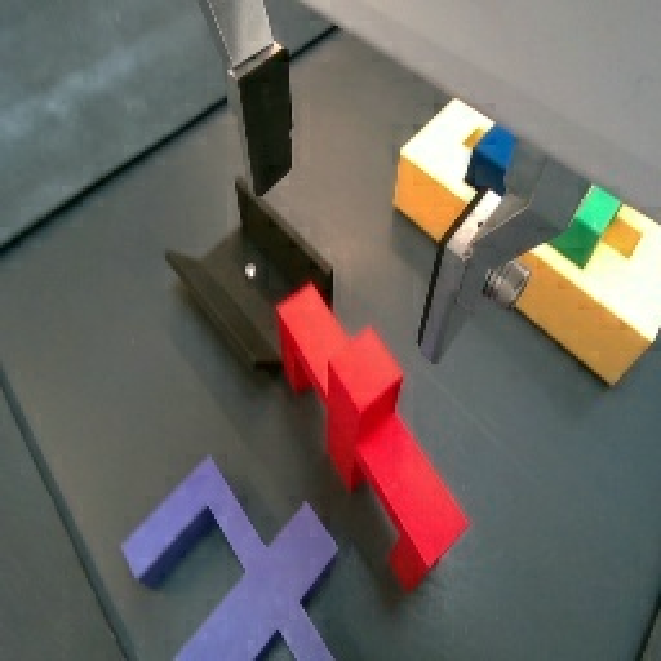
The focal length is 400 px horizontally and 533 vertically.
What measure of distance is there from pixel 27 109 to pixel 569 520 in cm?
55.1

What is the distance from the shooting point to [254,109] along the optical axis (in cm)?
15.0

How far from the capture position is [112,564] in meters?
0.273

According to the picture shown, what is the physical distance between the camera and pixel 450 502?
0.224 m

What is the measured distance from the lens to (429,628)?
25.7 centimetres

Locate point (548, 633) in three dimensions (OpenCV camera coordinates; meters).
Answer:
(0.144, 0.146, 0.255)

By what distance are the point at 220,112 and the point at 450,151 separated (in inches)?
11.12

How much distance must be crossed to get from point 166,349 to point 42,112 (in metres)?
0.237

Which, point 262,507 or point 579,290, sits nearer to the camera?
point 262,507

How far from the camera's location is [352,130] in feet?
1.573

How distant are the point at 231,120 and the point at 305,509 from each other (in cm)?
37.4

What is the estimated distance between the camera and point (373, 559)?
0.275 meters

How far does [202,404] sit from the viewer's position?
0.325 meters

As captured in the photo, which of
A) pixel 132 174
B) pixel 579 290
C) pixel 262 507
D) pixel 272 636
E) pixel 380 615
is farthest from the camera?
pixel 132 174

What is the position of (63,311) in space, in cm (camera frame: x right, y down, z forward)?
(-23.7, -1.3, 36.5)

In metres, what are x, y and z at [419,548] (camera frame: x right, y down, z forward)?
(0.052, 0.088, 0.215)

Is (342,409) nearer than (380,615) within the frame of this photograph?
Yes

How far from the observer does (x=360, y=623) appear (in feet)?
0.847

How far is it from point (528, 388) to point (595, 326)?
61 mm

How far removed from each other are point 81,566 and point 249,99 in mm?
253

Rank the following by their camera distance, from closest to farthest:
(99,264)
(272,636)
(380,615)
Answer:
(272,636), (380,615), (99,264)

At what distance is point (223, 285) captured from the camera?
369 mm

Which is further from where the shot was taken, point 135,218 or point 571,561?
point 135,218
